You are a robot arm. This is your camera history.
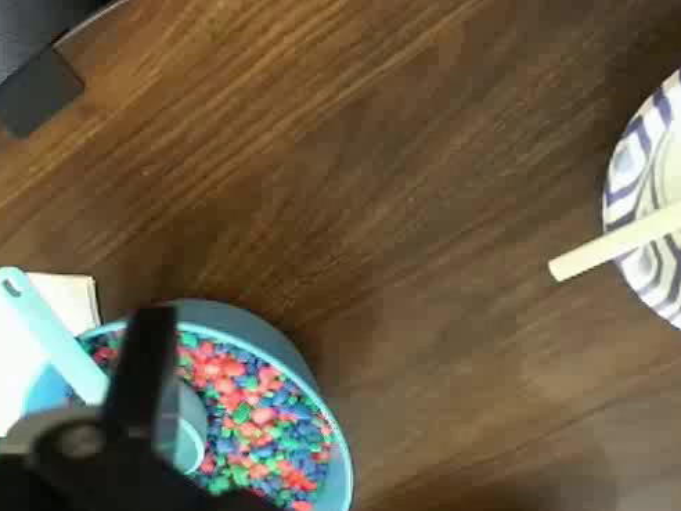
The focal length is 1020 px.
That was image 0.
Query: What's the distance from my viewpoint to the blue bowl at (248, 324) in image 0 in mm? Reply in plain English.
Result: About 499 mm.
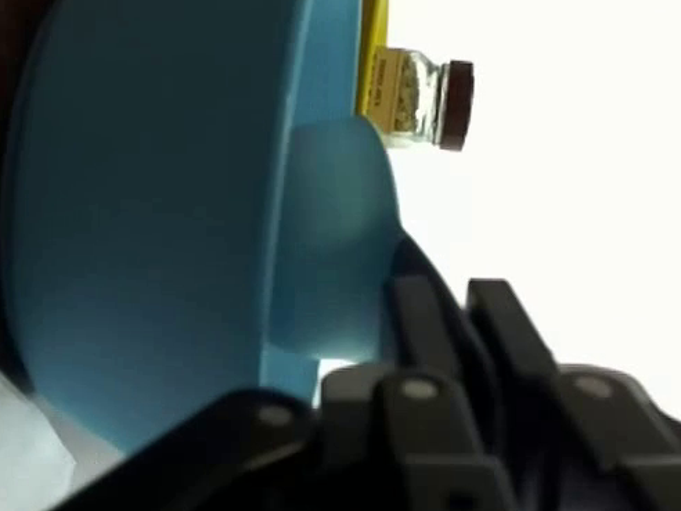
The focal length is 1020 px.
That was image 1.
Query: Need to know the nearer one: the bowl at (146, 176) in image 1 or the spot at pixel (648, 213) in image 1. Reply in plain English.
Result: The bowl at (146, 176) in image 1 sits closer.
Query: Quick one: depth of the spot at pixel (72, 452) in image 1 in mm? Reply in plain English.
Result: That's 285 mm.
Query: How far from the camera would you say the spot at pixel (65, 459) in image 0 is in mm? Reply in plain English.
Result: The camera is 110 mm from the spot at pixel (65, 459) in image 0.
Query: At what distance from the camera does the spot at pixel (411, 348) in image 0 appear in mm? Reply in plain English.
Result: The camera is 541 mm from the spot at pixel (411, 348) in image 0.
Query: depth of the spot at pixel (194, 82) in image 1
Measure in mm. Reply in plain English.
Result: Roughly 191 mm from the viewpoint.
